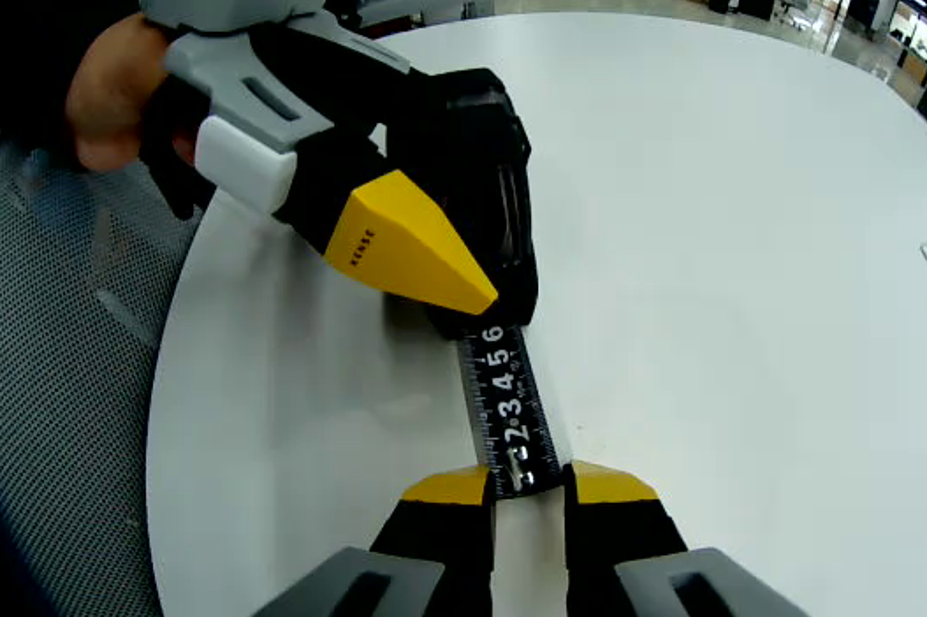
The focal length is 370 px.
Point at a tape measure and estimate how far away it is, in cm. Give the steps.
Pixel: (500, 391)
Opposite edges: (472, 422), (540, 402)
Size in pixels = sqrt((540 - 472)^2 + (422 - 402)^2) = 71 px
True size: about 2.3 cm
Distance from the camera = focal length * true size / size in pixels = 370 * 2.3 / 71 = 12.0 cm
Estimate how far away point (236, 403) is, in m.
0.138
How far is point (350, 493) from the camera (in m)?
0.120
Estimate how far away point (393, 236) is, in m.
0.097
